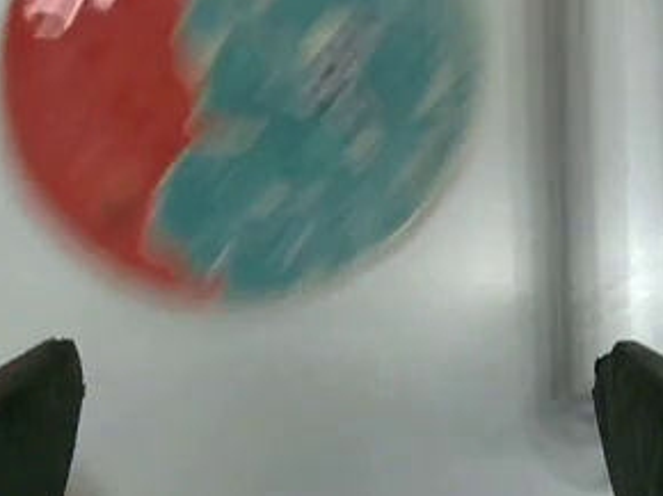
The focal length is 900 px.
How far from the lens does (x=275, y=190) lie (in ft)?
1.241

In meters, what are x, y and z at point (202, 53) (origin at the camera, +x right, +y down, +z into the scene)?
(-0.056, -0.085, 0.392)

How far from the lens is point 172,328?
0.394 meters

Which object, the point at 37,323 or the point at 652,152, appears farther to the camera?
the point at 37,323

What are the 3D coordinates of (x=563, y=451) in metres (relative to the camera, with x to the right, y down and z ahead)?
(0.093, 0.082, 0.361)

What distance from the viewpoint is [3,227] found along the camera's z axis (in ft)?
1.353

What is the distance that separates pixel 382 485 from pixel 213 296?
10.6 cm

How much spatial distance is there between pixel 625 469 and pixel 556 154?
0.249 meters

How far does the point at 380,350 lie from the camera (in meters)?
0.377

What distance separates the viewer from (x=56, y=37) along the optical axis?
0.403 metres

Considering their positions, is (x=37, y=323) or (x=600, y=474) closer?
(x=600, y=474)

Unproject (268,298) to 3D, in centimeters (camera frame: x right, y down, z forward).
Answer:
(-2.7, 2.1, 38.5)

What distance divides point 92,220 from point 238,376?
0.301ft

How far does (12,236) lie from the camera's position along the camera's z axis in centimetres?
41.2

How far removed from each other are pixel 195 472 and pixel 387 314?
0.107 metres

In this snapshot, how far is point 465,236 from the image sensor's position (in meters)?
0.373

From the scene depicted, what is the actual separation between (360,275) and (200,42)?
0.405 feet

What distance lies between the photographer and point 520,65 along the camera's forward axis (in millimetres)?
373

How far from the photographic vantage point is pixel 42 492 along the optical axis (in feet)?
0.425

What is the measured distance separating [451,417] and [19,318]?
19.7 centimetres
